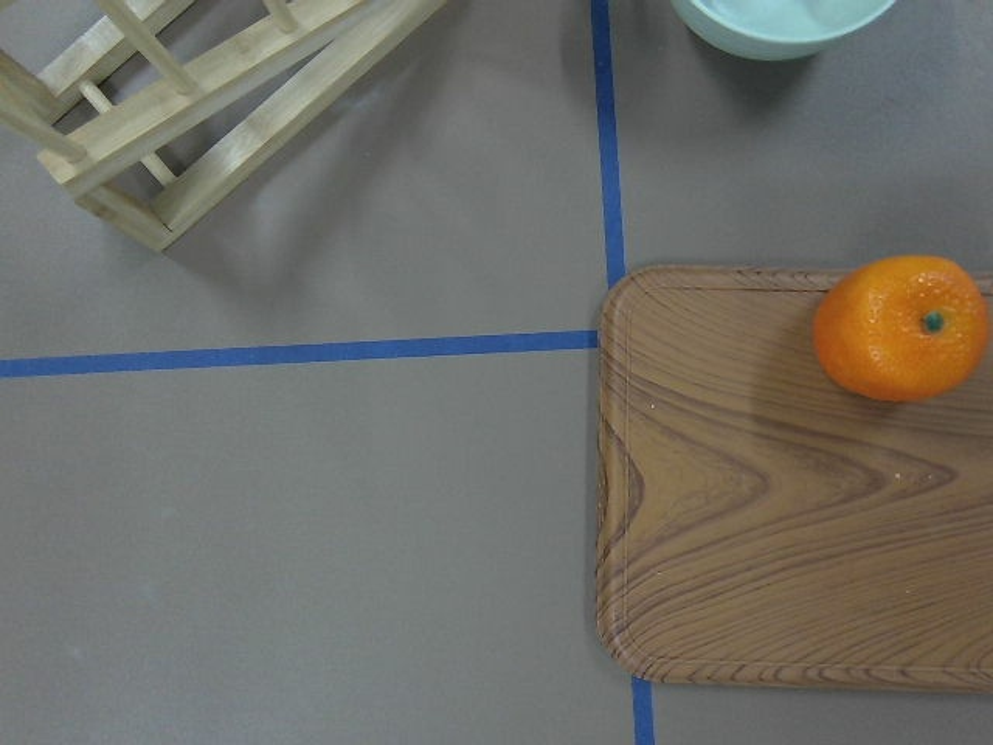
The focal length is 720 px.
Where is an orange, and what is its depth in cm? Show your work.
Position in the image: (902, 329)
Edge pixels: (900, 256), (900, 401)
Size in the image = 401 − 256 = 145 px
Actual size ≈ 6.9 cm
Distance = focal length × actual size / size in the image = 720 × 6.9 / 145 = 34.3 cm
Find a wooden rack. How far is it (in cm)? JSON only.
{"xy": [204, 93], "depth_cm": 32.9}
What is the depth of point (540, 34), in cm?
41.3
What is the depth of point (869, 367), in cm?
34.1
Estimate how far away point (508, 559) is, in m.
0.386
